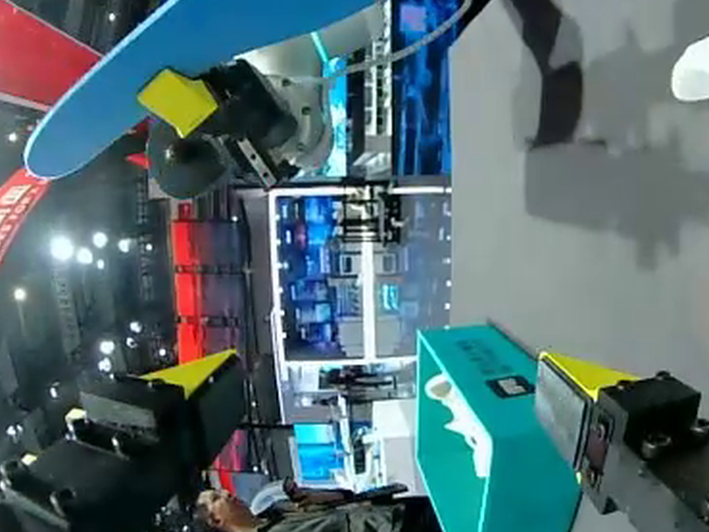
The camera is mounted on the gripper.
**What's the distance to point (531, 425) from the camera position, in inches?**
15.5 in

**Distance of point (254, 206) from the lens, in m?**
5.813 m

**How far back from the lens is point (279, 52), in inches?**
13.3 in

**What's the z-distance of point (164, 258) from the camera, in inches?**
230.8 in

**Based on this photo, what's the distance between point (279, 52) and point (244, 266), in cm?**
579.7 cm

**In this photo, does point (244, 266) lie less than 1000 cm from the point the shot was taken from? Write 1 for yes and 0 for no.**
1

